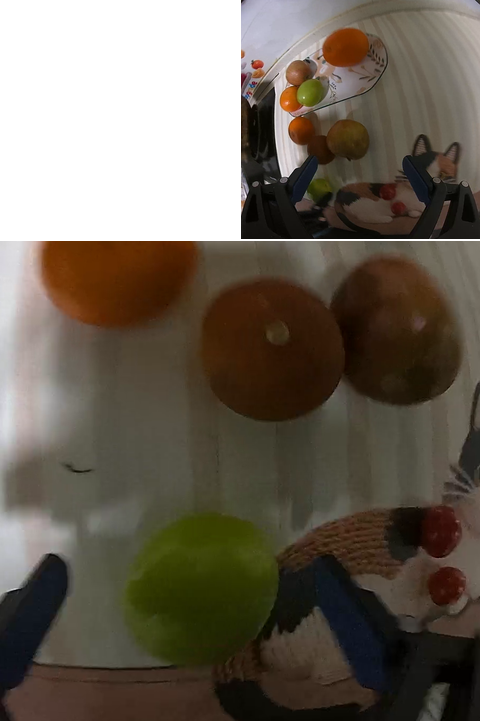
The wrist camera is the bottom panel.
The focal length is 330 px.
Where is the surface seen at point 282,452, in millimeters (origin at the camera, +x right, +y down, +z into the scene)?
(19, -13, 146)

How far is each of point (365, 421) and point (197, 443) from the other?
86 mm

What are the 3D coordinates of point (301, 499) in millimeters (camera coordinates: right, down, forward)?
(29, 9, 151)

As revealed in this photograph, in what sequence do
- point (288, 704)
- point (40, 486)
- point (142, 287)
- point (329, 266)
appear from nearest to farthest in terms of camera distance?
1. point (142, 287)
2. point (40, 486)
3. point (329, 266)
4. point (288, 704)

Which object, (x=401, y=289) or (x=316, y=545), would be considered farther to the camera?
(x=316, y=545)

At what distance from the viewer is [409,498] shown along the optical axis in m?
0.167

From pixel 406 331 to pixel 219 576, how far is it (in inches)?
4.32

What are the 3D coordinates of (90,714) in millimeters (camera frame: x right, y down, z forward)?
(-80, 140, 139)

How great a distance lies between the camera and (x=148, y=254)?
0.278 feet

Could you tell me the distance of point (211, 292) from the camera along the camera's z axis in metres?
0.131

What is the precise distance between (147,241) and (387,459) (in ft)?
0.489

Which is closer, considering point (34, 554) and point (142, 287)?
point (142, 287)

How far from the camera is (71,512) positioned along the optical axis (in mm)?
127

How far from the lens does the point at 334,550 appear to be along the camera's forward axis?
158 millimetres

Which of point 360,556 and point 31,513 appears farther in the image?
point 360,556

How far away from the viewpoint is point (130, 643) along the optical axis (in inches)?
5.51

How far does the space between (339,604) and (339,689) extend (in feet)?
0.430

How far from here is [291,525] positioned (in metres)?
0.151

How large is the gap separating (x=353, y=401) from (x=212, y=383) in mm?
80

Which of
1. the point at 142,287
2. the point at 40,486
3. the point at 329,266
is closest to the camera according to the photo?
the point at 142,287

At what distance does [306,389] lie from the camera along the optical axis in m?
0.098

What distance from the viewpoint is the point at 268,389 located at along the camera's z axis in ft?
0.320

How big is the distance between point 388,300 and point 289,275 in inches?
2.45
